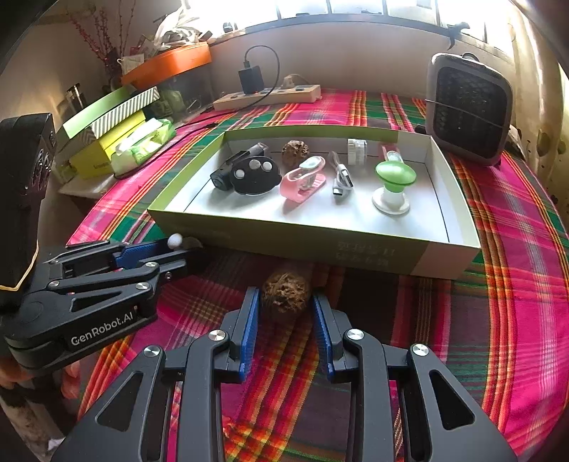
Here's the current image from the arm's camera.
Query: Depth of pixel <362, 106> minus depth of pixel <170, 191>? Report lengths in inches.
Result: 6.3
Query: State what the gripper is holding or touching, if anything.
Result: The gripper has a round, brown, textured ball between its blue-lined fingertips.
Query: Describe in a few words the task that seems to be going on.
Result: moving small items into or out of a box
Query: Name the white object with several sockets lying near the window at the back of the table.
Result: a power strip
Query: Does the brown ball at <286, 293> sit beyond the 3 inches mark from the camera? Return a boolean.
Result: True
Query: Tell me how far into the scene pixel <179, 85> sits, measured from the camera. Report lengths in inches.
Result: 17.5
